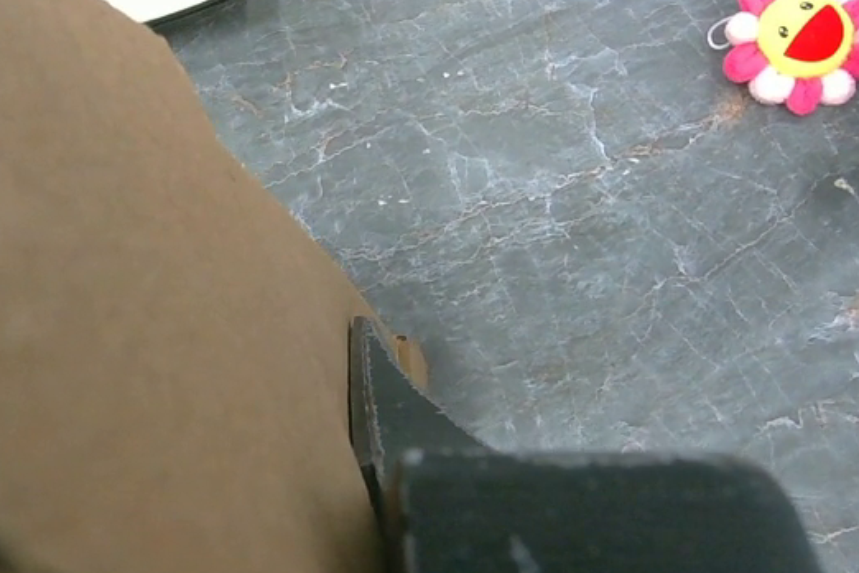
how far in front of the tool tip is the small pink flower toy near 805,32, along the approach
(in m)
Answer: 0.171 m
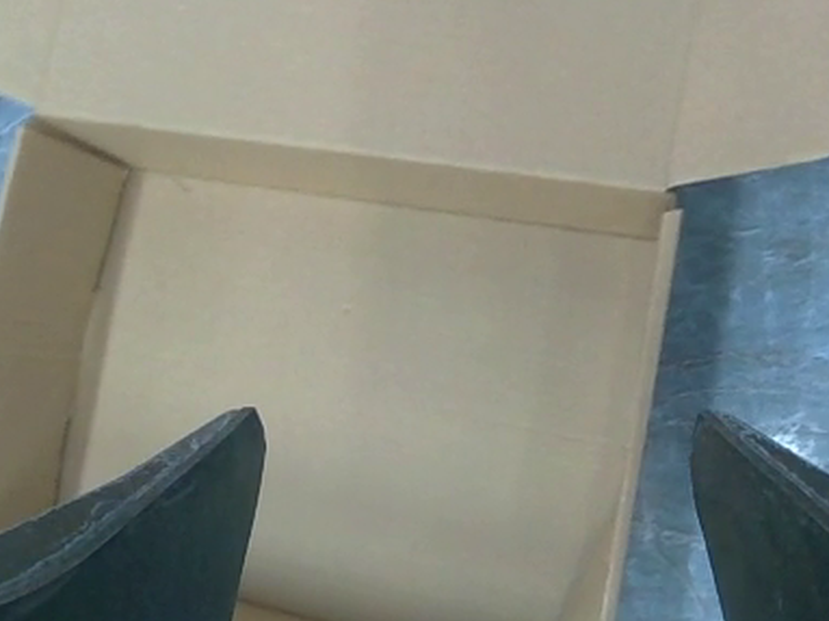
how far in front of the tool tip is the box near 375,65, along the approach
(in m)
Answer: 0.185 m
